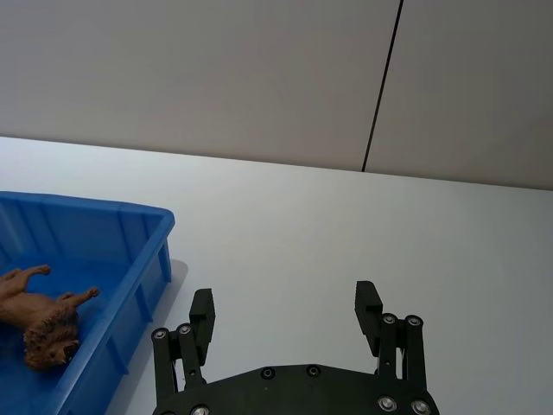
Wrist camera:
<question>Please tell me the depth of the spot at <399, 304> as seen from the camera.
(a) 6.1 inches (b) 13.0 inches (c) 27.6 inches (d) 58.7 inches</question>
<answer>b</answer>
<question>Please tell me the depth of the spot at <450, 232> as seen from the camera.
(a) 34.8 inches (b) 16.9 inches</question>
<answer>b</answer>
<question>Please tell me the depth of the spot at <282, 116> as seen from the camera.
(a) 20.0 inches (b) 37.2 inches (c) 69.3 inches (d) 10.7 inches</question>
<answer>a</answer>
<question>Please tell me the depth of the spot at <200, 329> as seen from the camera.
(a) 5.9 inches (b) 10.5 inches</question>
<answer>a</answer>
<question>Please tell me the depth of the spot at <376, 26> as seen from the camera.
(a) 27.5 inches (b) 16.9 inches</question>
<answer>b</answer>
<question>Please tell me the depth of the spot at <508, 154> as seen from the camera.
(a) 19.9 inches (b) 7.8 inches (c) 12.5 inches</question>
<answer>a</answer>
